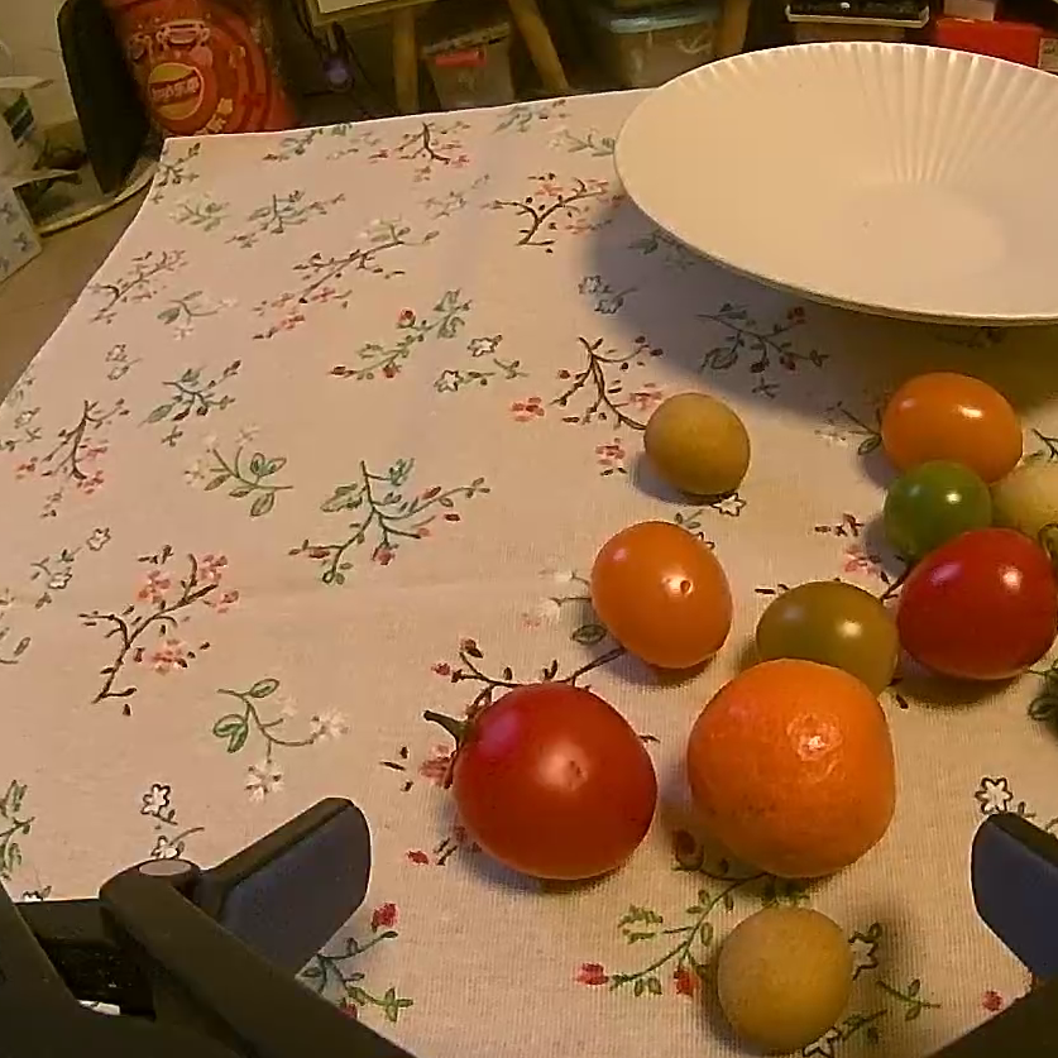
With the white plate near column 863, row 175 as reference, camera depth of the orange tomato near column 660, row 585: closer.
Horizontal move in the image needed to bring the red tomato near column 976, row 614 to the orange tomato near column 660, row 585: left.
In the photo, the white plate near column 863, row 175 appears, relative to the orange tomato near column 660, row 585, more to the right.
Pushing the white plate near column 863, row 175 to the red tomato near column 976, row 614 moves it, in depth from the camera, closer
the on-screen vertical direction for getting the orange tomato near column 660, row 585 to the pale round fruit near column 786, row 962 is down
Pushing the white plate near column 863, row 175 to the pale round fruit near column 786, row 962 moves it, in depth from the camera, closer
